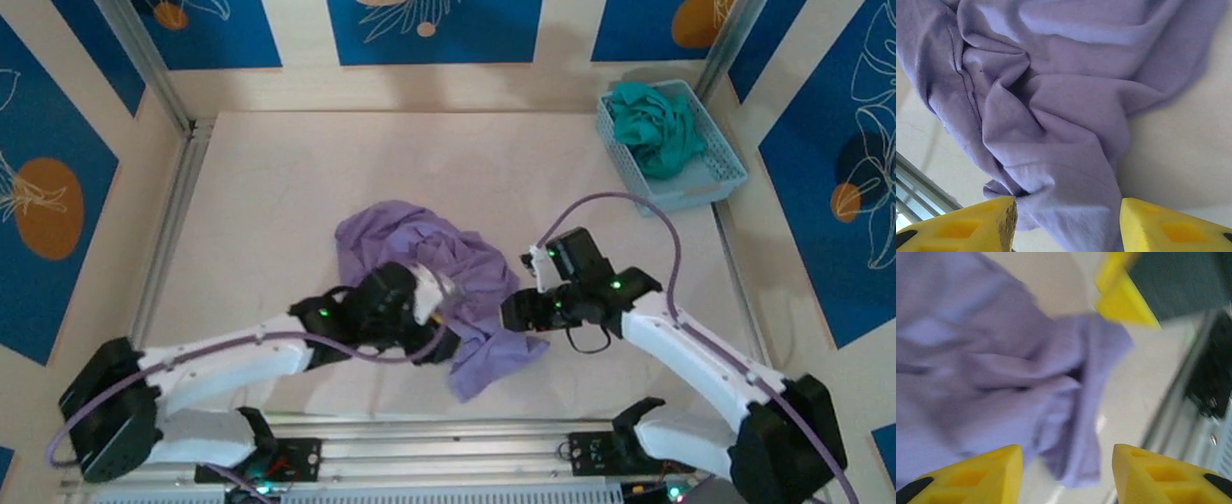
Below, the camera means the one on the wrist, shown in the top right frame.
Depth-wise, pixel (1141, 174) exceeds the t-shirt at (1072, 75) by 1.1 inches.
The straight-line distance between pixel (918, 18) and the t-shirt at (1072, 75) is 4.3 inches.
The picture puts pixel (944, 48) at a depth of 6.1 inches.
